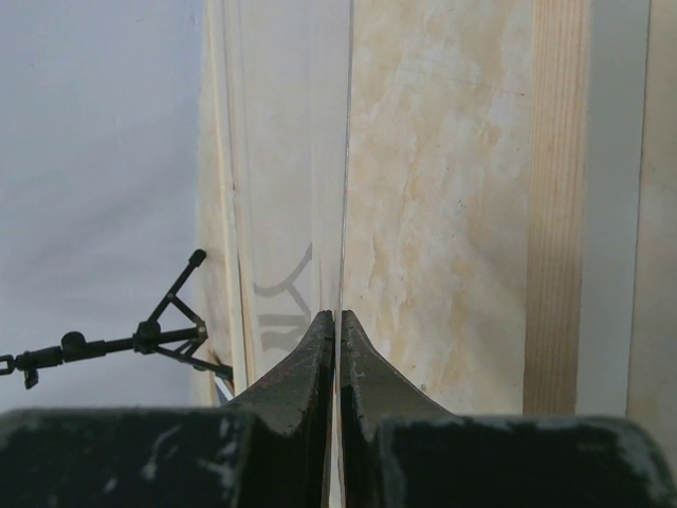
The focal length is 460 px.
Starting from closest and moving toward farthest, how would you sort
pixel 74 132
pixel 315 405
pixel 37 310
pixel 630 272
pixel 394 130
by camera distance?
pixel 315 405 < pixel 630 272 < pixel 394 130 < pixel 74 132 < pixel 37 310

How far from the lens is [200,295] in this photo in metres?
0.638

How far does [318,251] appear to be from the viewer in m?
0.271

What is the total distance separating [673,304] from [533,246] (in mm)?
40

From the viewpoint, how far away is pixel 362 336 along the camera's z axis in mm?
118

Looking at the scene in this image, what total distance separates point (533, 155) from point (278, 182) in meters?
0.219

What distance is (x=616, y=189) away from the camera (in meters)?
0.108

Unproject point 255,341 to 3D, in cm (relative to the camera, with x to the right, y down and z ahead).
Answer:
(-7.4, 7.8, 41.2)

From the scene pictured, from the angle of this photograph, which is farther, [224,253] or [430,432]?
[224,253]

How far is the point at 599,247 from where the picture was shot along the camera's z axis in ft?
0.370

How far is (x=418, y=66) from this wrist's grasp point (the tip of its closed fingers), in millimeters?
101

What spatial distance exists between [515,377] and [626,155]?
0.241ft

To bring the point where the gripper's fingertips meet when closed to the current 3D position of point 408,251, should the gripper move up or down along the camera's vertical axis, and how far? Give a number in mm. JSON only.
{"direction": "up", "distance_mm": 23}

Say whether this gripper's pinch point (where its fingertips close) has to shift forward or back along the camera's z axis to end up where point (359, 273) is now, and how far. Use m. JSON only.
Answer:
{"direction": "forward", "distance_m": 0.080}

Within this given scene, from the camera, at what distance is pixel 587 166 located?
0.373 feet

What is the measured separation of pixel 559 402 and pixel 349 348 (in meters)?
0.065

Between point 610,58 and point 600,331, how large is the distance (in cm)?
6.7

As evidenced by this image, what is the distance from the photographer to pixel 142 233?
64.8 cm

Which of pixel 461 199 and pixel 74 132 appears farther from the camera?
pixel 74 132

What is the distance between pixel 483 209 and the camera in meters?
0.149

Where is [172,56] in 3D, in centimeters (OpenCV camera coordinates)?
(-18.7, -22.2, 51.9)

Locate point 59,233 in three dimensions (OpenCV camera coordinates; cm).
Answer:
(-36.6, -2.7, 60.6)

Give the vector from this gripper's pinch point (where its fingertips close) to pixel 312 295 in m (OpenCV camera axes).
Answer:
(-0.016, 0.005, 0.138)

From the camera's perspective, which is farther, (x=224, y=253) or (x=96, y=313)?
(x=96, y=313)

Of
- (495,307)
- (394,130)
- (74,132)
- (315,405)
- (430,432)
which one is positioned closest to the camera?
(430,432)

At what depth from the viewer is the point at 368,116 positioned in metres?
0.208

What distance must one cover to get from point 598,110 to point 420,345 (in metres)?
0.110
